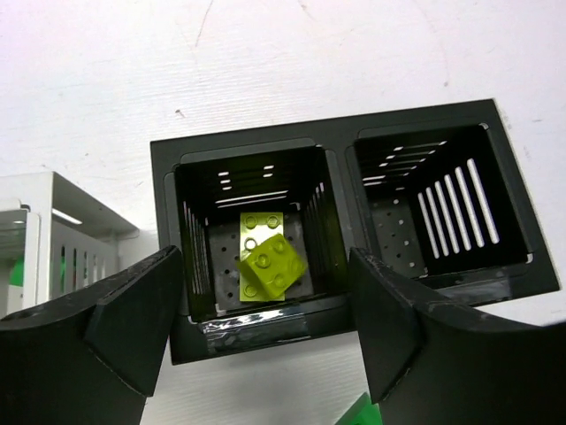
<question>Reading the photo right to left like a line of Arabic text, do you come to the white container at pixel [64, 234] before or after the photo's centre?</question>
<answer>after</answer>
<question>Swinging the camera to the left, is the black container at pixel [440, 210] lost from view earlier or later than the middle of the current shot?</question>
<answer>earlier</answer>
